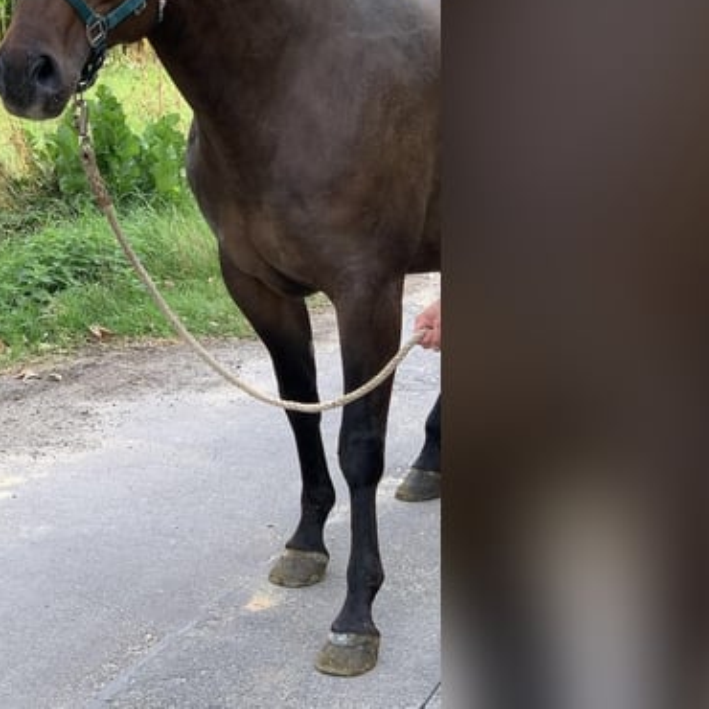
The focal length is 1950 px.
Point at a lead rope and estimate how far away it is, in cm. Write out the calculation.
Pixel: (175, 319)
Edges: (75, 127), (340, 407)
Size in the image = √((340 − 75)² + (407 − 127)²) = 386 px
Real size ≈ 86.6 cm
Distance = focal length × real size ÷ size in the image = 1950 × 86.6 ÷ 386 = 437.5 cm
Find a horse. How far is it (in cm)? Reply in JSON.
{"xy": [257, 125], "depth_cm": 445.1}
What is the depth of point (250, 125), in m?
4.46
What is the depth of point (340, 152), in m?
4.43
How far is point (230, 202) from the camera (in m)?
4.57
